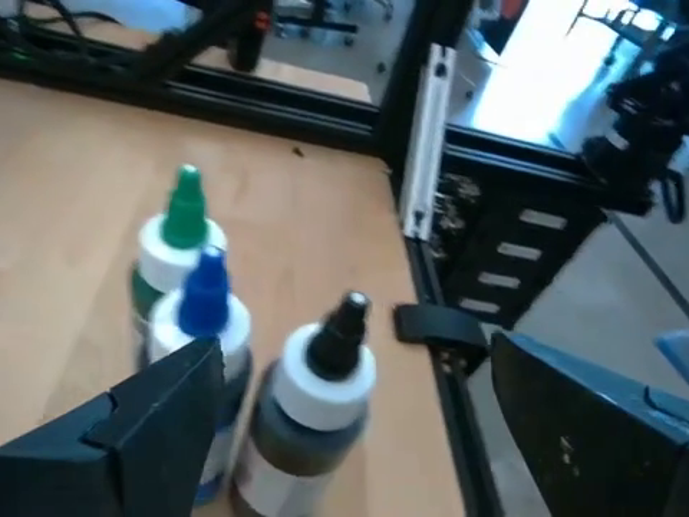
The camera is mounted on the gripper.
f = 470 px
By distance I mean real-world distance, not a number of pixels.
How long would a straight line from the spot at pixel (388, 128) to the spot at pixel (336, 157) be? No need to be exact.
5 centimeters

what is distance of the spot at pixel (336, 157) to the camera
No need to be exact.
44 centimeters

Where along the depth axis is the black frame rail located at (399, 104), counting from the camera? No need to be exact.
40 centimeters

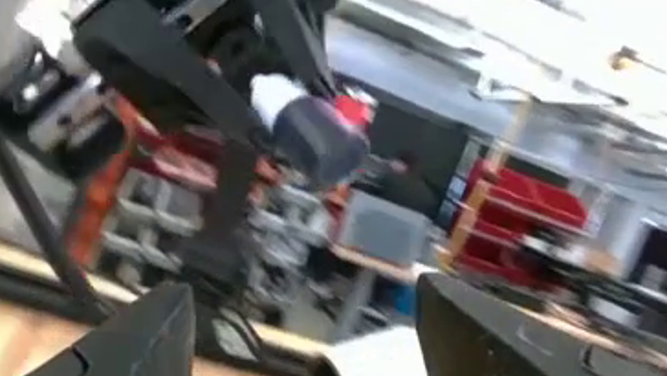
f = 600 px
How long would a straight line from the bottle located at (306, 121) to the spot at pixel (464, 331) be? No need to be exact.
9 centimeters

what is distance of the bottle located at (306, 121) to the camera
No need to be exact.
16 centimeters

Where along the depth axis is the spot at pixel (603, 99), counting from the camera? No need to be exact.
529 centimeters

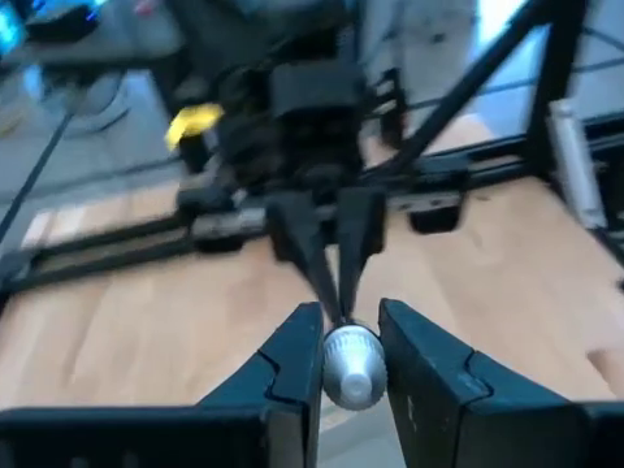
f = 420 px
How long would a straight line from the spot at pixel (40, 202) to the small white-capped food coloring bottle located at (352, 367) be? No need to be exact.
282 centimeters

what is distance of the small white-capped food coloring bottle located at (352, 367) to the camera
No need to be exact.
9 centimeters

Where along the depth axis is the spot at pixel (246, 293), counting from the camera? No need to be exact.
52 centimeters

